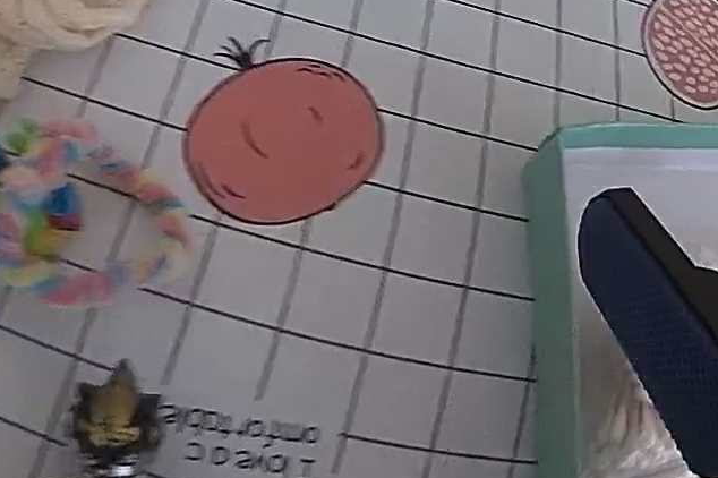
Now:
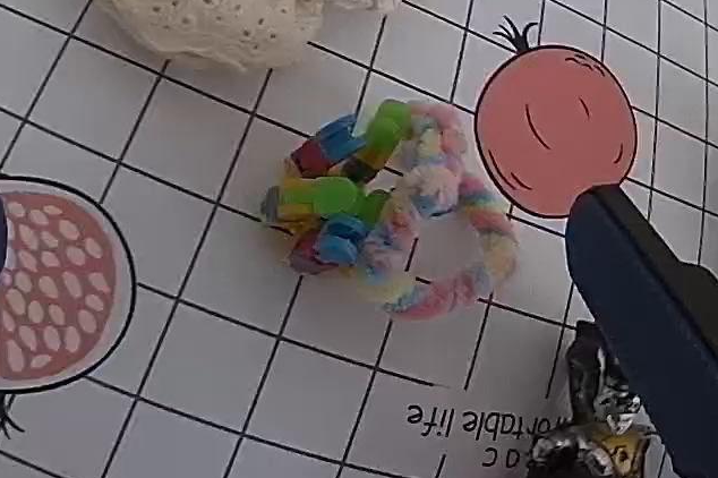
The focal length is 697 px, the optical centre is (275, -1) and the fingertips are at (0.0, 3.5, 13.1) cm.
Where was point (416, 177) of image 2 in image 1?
[4, 178]
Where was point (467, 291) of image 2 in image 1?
[106, 283]
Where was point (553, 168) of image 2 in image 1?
[271, 176]
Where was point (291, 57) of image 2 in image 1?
out of view
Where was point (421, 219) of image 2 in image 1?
[17, 211]
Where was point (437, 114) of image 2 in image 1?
[61, 126]
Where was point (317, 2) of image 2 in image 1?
[21, 47]
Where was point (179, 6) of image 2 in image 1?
out of view
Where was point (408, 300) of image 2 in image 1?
[49, 287]
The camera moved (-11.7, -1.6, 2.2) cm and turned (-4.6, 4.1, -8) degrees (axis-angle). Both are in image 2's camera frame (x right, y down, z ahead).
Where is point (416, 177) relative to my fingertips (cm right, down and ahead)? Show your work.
Same point in image 1: (4, 178)
Lens distortion: large, but it has little effect on this depth
With the camera's turn undone = (4, 178) rotated by (4.6, -4.1, 8) degrees = (-69, 81)
Parallax in x = -69 - 416 = -485 px
Pixels from centre = -69 - 275 = -344 px
Depth = (focal length * move right - pixels from centre * move ahead) / parallax = (697 * (-11.7) - (-344) * 2.2) / (-485) = (-8154.9 - (-756.8)) / (-485) = -7398.1 / (-485) = 15.3 cm
Right of the camera ≈ 3.2 cm
Down from the camera ≈ 4.0 cm
From the fingertips = (right, down, depth) - fingertips = (3.2, 4.0, 15.3) - (0.0, 3.5, 13.1) = (3.2, 0.5, 2.2) cm
Would the fingertips close on that exact spot? no
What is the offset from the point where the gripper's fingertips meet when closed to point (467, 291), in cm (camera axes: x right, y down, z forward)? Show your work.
Same point in image 1: (106, 283)
Lens distortion: too large to triangulate
Depth ≈ 15.8 cm
Right of the camera ≈ 4.8 cm
Down from the camera ≈ 7.3 cm
From the fingertips = (right, down, depth) - fingertips = (4.8, 7.3, 15.8) - (0.0, 3.5, 13.1) = (4.8, 3.8, 2.7) cm
Would the fingertips close on that exact spot? no
